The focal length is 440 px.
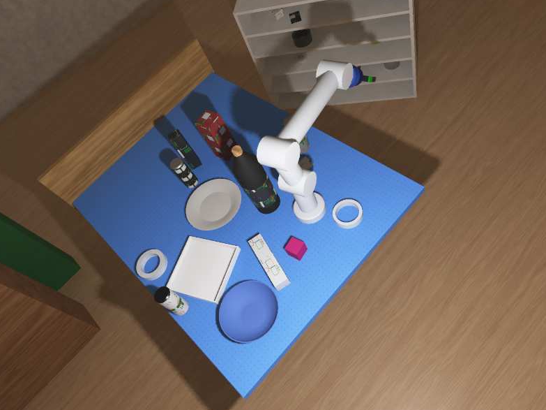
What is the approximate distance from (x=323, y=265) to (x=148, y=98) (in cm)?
105.0

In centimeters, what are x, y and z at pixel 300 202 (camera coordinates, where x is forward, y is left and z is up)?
(139.5, -8.6, 0.7)

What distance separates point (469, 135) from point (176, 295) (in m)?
1.711

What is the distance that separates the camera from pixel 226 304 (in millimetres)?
1364

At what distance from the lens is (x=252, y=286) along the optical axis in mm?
1372

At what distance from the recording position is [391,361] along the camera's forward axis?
1.836 m

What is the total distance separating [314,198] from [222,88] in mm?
806

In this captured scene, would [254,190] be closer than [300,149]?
Yes

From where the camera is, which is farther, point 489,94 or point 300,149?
point 489,94

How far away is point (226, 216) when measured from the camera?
1.571 meters

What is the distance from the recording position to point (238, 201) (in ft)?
5.163

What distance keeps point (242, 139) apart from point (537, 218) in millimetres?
1344

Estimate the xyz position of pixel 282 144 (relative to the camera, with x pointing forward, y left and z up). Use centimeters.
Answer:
(115.8, -2.6, 15.7)

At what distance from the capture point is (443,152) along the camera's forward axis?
7.436ft

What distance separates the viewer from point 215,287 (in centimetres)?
144.4

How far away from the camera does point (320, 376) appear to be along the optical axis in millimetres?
1891

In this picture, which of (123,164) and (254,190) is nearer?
(254,190)

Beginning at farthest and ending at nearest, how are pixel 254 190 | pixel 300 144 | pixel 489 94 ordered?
pixel 489 94 > pixel 300 144 > pixel 254 190

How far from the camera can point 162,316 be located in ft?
7.447

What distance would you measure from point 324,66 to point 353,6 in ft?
3.305

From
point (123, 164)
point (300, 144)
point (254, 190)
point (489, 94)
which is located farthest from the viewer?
point (489, 94)

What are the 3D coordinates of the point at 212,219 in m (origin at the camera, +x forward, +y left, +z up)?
(1.588, 0.217, -0.052)

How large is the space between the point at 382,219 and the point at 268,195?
1.227 feet
